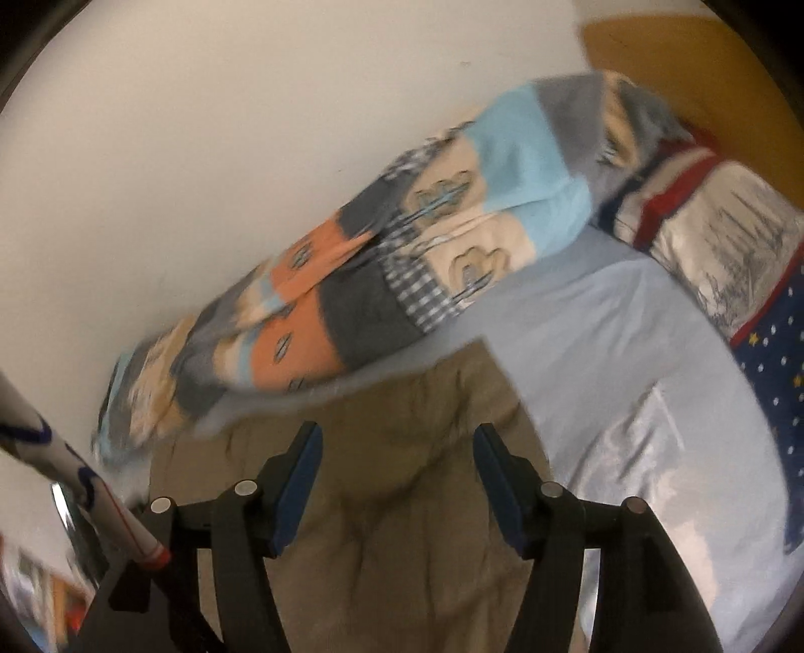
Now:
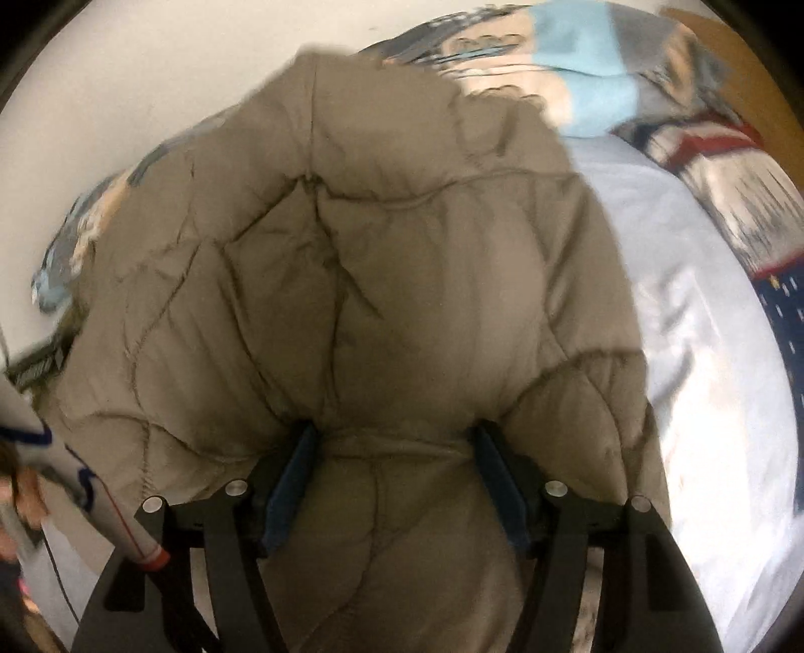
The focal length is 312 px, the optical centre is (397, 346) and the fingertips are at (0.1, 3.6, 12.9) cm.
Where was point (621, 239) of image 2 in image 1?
[595, 382]
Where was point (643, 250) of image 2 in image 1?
[615, 385]
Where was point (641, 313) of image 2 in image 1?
[601, 469]
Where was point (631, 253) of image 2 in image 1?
[604, 396]
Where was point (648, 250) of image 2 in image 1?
[620, 381]
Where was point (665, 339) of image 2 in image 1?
[622, 484]
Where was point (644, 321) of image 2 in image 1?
[604, 476]
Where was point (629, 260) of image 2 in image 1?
[601, 407]
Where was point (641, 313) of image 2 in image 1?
[602, 468]
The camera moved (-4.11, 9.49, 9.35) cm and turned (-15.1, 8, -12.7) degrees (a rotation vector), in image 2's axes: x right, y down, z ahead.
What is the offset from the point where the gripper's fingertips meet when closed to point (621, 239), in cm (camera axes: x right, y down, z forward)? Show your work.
In image 1: (595, 382)
Lens distortion: too large to triangulate
Depth by eye: about 20.7 cm
Right of the camera: about 19.5 cm
Down from the camera: about -9.3 cm
From the fingertips = (right, down, depth) - fingertips = (19.5, -9.3, 20.7) - (0.1, 3.6, 12.9) = (19.4, -12.9, 7.8) cm
Between the fingers? no
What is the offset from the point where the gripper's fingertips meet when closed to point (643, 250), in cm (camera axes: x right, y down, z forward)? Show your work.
In image 1: (615, 385)
Lens distortion: too large to triangulate
Depth by eye: about 19.4 cm
Right of the camera: about 20.9 cm
Down from the camera: about -8.2 cm
From the fingertips = (right, down, depth) - fingertips = (20.9, -8.2, 19.4) - (0.1, 3.6, 12.9) = (20.8, -11.8, 6.5) cm
Between the fingers? no
